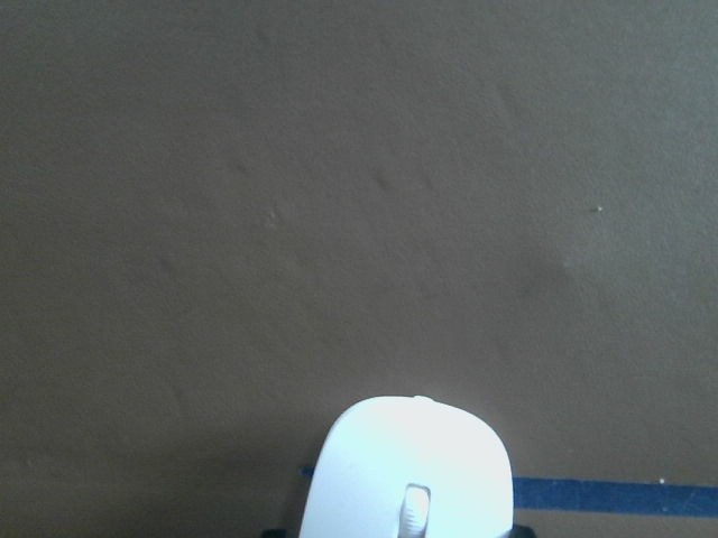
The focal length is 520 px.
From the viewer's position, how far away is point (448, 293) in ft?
0.514

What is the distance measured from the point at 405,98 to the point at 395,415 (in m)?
0.091

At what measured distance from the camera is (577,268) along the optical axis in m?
0.157

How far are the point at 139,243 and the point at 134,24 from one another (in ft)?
0.209

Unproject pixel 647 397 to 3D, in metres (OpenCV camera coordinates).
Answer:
(0.088, 0.038, 0.159)

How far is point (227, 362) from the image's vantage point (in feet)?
0.513

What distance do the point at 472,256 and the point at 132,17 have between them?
0.398 ft

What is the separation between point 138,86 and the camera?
0.152m

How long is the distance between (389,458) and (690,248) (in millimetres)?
110

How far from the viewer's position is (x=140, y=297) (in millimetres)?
155

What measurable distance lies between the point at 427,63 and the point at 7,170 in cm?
12.7

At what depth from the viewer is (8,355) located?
155 mm

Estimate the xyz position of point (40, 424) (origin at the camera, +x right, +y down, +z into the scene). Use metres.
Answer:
(-0.096, 0.046, 0.156)

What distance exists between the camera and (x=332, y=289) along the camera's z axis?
156mm

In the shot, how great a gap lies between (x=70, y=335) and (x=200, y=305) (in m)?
0.040

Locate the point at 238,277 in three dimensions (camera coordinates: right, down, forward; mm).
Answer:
(-36, 2, 155)

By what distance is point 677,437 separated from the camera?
0.159 metres

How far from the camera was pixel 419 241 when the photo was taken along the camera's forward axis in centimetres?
15.6
